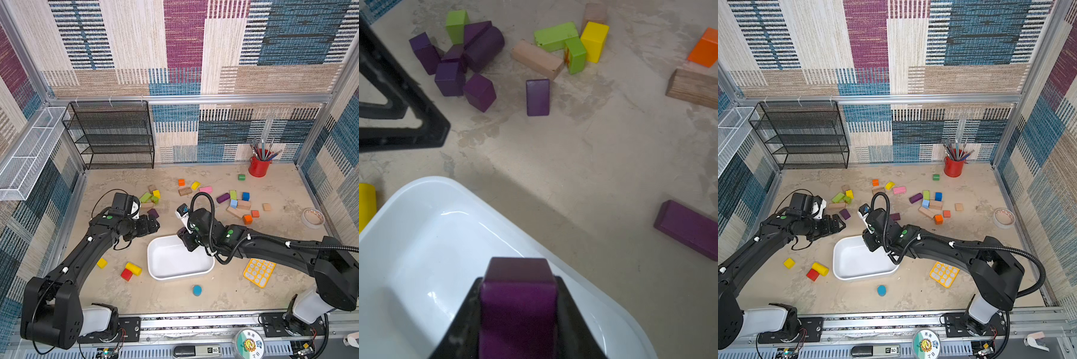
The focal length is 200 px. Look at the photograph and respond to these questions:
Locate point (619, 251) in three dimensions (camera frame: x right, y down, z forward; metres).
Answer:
(0.082, 0.069, 0.218)

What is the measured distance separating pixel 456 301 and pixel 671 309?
20.7 centimetres

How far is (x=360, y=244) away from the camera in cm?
15.9

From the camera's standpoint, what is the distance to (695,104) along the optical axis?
0.271 meters

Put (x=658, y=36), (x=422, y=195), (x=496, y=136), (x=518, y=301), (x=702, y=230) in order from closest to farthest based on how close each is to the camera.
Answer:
1. (x=518, y=301)
2. (x=422, y=195)
3. (x=702, y=230)
4. (x=496, y=136)
5. (x=658, y=36)

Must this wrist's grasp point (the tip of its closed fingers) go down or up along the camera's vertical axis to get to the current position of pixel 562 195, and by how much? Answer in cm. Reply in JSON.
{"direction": "up", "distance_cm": 3.3}

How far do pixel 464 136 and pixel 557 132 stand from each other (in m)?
0.124

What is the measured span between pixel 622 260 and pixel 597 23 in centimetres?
27.7

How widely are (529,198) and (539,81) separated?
136mm

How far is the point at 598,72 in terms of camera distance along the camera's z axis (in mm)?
291

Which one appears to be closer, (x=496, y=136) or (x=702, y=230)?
(x=702, y=230)

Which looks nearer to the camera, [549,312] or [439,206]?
[549,312]

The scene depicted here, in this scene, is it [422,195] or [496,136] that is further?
[496,136]

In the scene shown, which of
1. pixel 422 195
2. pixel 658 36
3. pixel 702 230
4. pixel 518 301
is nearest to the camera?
pixel 518 301

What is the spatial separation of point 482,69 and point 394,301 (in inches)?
11.64

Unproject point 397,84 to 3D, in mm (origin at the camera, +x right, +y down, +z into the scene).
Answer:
(-62, -39, 82)

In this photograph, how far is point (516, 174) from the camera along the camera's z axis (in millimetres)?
245

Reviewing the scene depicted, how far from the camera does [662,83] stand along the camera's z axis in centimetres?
28.2

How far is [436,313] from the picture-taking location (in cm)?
19.8

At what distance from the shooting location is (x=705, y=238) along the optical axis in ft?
0.681

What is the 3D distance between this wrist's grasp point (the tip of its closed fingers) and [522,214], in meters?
0.136

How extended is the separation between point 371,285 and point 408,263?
1.41 inches

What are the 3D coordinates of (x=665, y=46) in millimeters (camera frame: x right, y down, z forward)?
(175, -173, 301)

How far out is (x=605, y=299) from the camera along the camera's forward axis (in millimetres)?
146

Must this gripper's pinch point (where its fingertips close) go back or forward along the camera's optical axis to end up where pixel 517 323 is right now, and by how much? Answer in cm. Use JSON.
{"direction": "back", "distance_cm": 1.9}

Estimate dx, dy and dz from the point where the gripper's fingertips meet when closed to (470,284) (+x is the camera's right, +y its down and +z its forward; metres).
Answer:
(-0.063, 0.053, 0.111)

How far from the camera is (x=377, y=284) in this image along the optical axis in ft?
0.631
